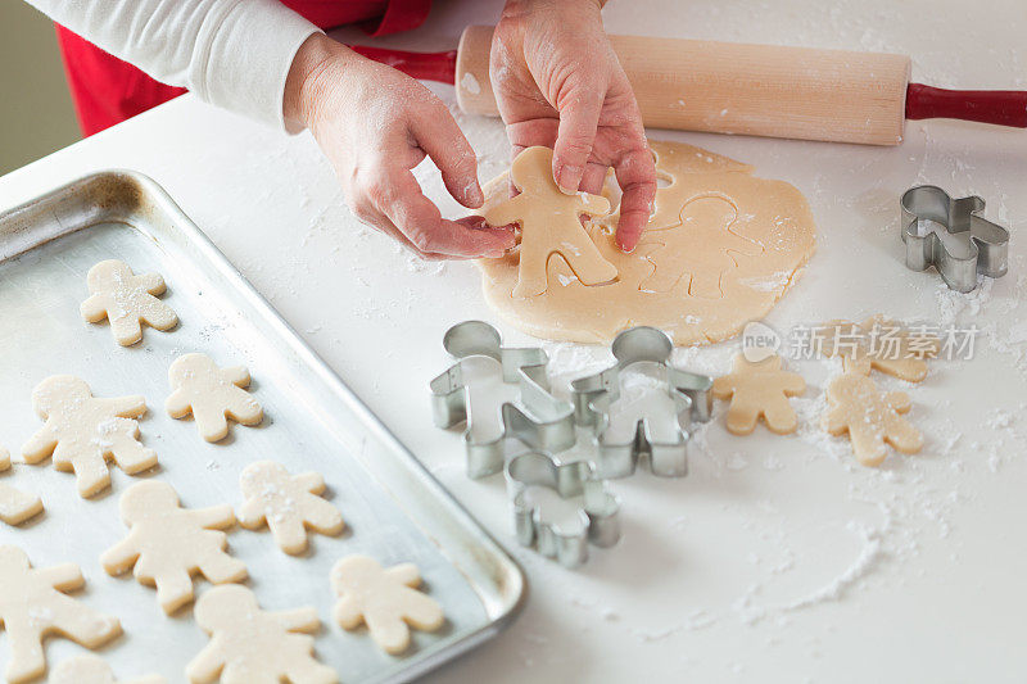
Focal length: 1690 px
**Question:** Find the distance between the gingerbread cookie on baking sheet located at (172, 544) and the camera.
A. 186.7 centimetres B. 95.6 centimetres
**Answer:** B. 95.6 centimetres

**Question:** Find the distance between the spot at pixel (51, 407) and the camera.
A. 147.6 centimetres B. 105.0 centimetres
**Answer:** B. 105.0 centimetres

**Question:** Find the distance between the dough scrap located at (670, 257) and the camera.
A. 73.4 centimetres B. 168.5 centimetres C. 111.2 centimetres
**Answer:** C. 111.2 centimetres

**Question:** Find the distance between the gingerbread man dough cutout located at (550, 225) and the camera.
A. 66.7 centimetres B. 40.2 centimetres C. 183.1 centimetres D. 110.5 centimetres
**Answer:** D. 110.5 centimetres

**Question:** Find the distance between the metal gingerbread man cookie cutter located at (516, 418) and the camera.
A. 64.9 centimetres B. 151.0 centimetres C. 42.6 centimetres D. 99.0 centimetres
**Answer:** D. 99.0 centimetres

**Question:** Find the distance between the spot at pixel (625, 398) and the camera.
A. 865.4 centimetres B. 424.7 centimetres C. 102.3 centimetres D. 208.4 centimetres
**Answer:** C. 102.3 centimetres

